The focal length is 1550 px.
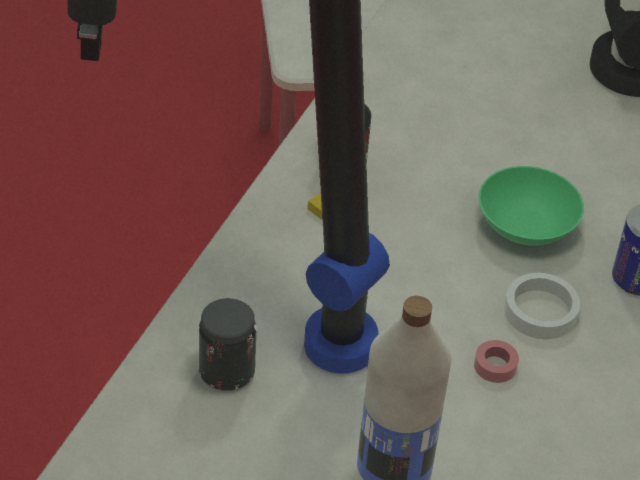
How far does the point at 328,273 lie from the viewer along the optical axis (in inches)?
71.87

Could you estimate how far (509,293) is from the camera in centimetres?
201.4

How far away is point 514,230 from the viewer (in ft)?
6.974

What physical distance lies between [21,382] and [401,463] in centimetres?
136.0

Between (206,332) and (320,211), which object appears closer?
(206,332)

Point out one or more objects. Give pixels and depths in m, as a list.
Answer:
- bowl (530,204): 2.163 m
- jar (227,344): 1.843 m

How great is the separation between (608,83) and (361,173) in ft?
2.422

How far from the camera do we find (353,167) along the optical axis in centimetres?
173.0

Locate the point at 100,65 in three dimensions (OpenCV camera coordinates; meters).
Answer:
(-0.508, -0.404, 3.582)

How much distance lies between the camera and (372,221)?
2.129 m

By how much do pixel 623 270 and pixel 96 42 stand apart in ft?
2.441

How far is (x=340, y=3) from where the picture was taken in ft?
5.208

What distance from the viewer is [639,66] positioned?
2318 mm

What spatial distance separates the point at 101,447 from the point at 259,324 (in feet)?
0.895

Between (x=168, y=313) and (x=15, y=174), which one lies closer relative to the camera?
(x=168, y=313)

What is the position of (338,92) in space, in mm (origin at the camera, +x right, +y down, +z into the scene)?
(20, -158, 1660)

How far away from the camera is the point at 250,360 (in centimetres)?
188.1

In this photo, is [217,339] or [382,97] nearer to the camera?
[217,339]
